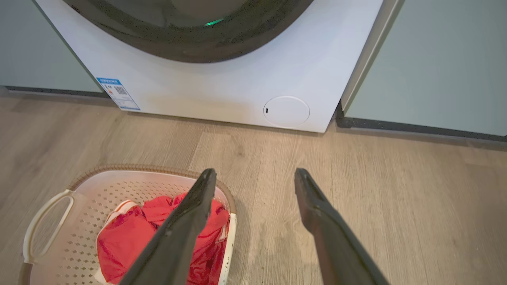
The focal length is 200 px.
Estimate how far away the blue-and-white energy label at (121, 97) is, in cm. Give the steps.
True size ≈ 11.3 cm
Edge pixels: (106, 78), (132, 110)
Size in pixels = √((132 − 106)² + (110 − 78)²) = 41 px
Depth = focal length × true size / size in pixels = 200 × 11.3 / 41 = 55.1 cm
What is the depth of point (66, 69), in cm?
48.1
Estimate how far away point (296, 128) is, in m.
0.521
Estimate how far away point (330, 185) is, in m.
0.470
